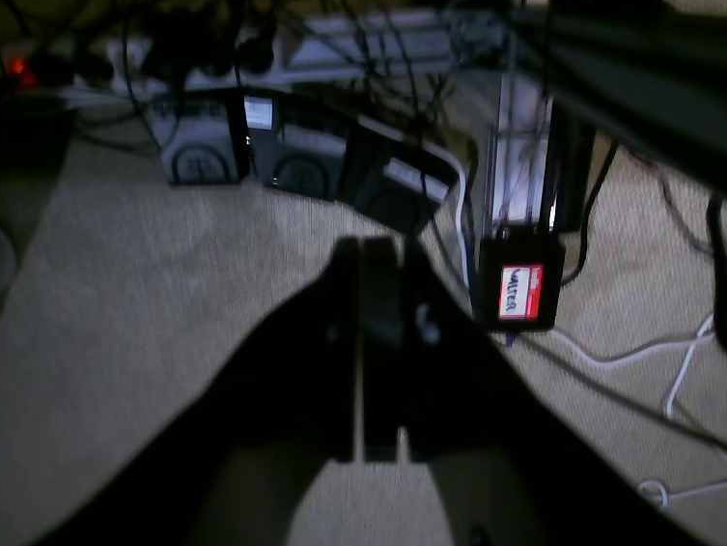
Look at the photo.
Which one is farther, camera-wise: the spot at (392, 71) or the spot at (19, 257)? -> The spot at (19, 257).
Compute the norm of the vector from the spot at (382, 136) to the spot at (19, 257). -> 566 millimeters.
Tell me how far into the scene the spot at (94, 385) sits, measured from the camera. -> 888 millimeters.
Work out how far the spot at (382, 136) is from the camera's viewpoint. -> 671 millimeters.
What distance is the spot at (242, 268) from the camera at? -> 780 millimeters.
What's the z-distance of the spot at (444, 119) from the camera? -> 679 millimeters.
